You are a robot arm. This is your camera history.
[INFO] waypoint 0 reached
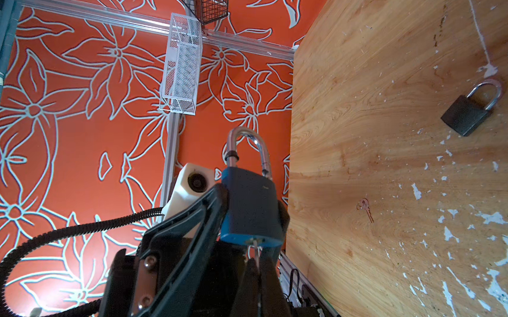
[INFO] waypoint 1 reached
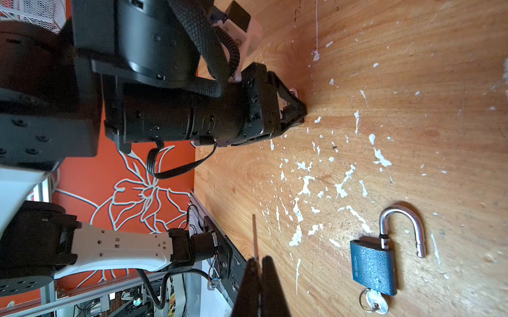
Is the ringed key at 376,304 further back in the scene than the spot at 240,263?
nope
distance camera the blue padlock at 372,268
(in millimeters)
about 180 millimeters
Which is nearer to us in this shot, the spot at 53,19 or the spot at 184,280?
the spot at 53,19
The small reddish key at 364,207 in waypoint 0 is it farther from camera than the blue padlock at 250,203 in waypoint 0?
yep
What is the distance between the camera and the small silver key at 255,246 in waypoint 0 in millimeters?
about 100 millimeters
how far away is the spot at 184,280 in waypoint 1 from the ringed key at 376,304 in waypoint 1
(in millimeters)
about 938 millimeters
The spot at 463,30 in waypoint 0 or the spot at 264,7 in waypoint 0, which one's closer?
the spot at 463,30 in waypoint 0
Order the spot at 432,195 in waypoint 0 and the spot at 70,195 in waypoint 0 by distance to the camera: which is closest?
the spot at 432,195 in waypoint 0
